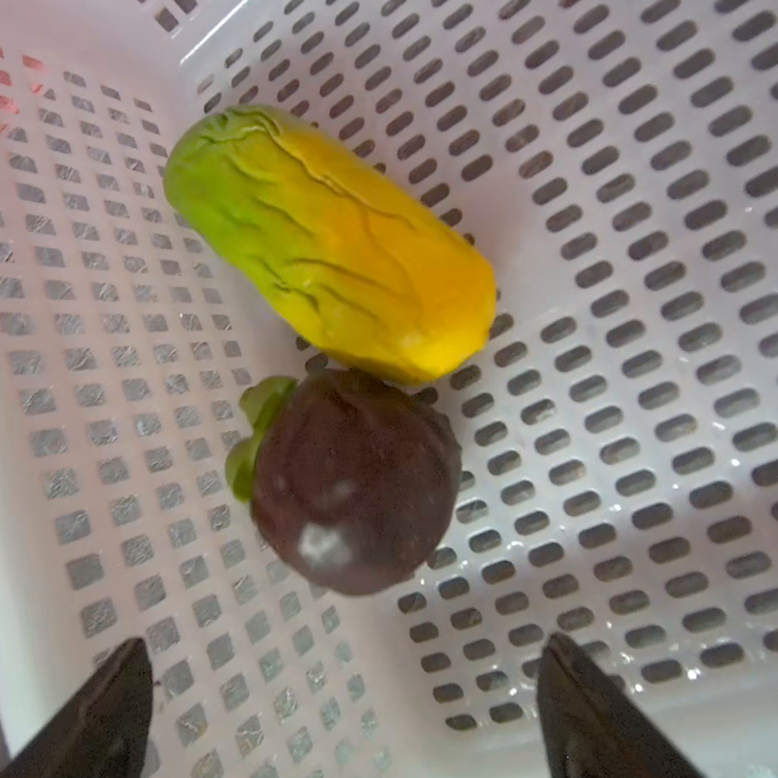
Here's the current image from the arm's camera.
Question: Width of the yellow-green fruit please.
Answer: 4.8 cm

Question: Quick question, how long is the yellow-green fruit?
Answer: 10.7 cm

Question: how far away is the yellow-green fruit from the camera in this shot
Answer: 14.4 cm

